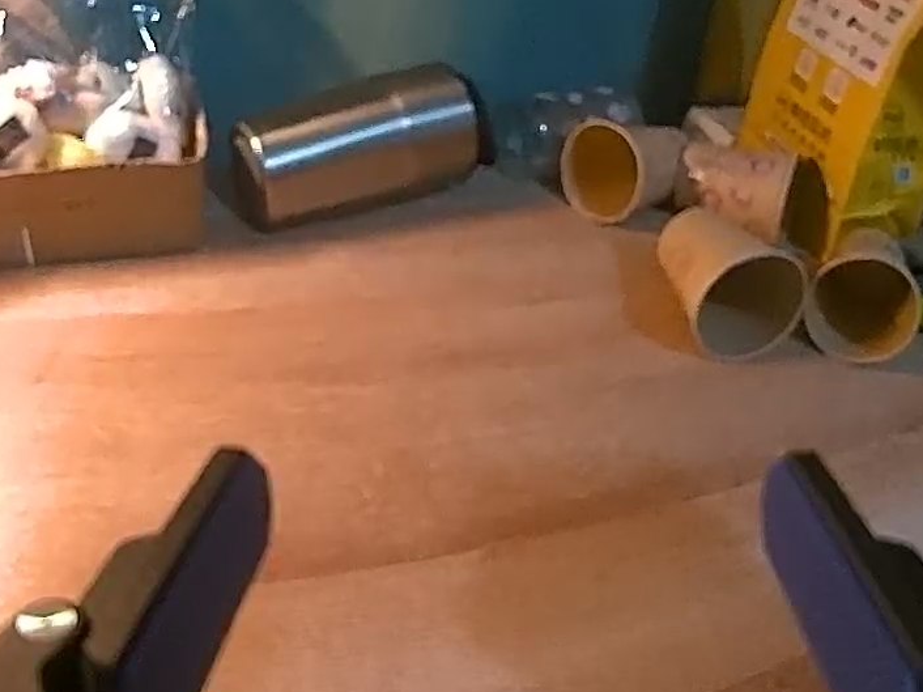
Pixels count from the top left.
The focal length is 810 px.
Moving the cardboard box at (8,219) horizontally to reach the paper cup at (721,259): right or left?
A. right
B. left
A
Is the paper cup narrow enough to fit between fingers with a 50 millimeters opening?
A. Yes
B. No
B
